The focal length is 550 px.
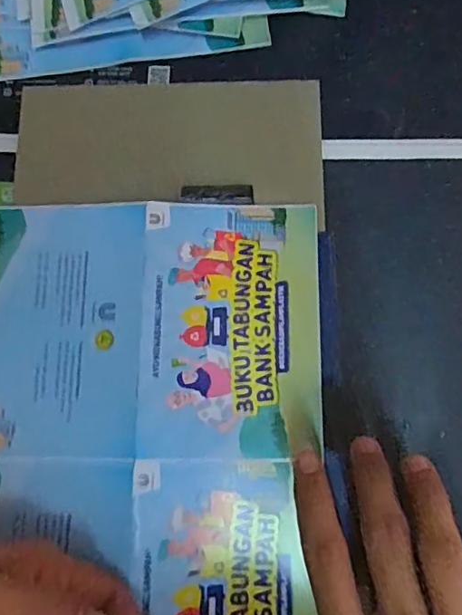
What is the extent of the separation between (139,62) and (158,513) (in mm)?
303

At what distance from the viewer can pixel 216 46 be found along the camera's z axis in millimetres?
391

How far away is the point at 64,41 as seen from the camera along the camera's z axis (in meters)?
0.390

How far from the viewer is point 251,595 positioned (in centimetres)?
31.2

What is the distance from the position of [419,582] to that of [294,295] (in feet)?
0.534

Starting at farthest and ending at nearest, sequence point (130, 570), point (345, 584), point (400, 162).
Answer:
point (400, 162) → point (130, 570) → point (345, 584)

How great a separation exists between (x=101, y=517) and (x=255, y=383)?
0.113 m

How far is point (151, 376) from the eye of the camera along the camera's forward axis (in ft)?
1.065

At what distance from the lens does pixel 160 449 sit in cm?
31.9

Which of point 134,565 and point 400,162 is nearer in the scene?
point 134,565

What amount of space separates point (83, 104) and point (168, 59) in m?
0.072

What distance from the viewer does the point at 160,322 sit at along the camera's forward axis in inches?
12.92

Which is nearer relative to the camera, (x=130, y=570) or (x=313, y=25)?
(x=130, y=570)

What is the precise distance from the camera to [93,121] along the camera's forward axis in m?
0.373

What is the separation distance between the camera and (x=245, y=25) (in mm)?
386

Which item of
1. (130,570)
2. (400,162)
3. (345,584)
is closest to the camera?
(345,584)

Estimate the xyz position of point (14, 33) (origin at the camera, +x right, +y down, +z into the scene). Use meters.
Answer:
(-0.163, -0.207, 0.399)

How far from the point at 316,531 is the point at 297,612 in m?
0.097

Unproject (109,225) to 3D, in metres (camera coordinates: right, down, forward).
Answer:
(-0.075, -0.051, 0.338)

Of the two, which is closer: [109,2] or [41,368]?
[41,368]

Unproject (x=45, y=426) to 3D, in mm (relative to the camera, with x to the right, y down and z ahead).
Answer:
(-108, 68, 329)

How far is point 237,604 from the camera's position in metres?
0.311

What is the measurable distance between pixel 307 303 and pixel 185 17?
22.5 cm
